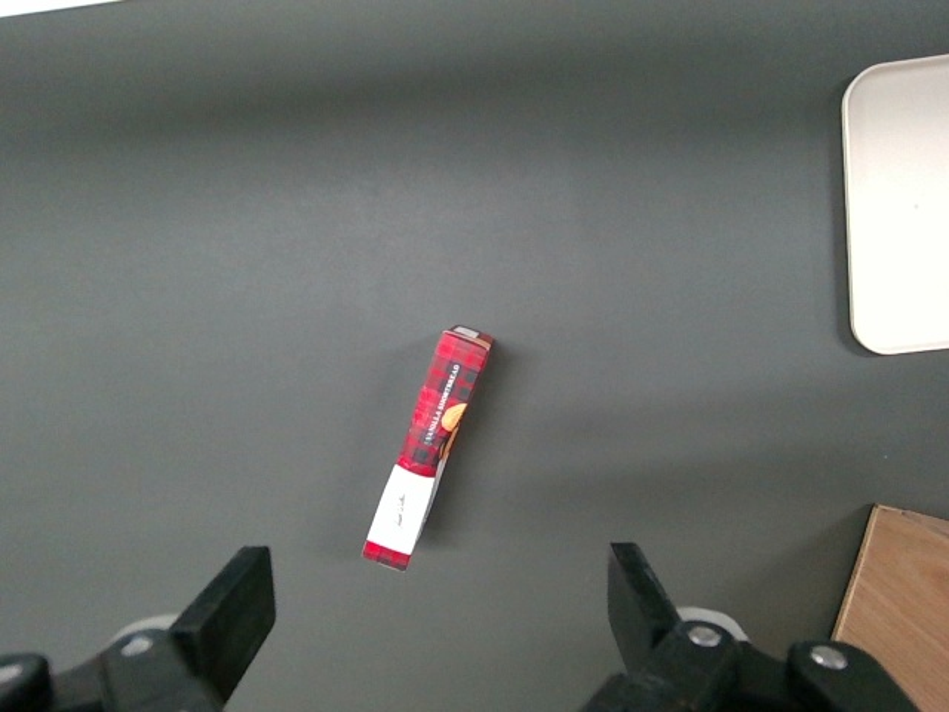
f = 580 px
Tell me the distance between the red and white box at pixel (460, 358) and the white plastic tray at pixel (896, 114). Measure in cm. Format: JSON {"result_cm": 45.6}
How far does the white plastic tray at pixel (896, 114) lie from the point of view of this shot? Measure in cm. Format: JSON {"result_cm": 52.2}
